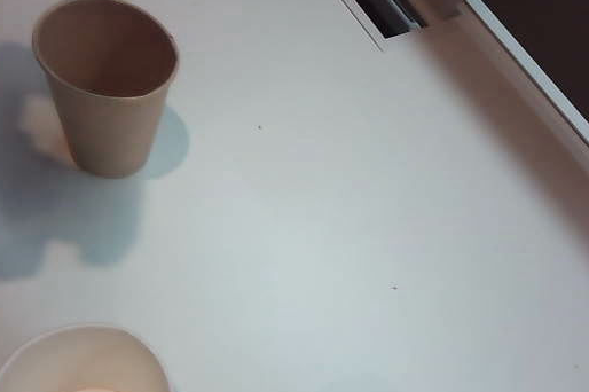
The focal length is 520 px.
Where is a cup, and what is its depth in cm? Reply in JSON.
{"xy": [107, 57], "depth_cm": 32.6}
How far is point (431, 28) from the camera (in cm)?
54.9
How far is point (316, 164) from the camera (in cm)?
41.9
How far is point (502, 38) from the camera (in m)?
0.58
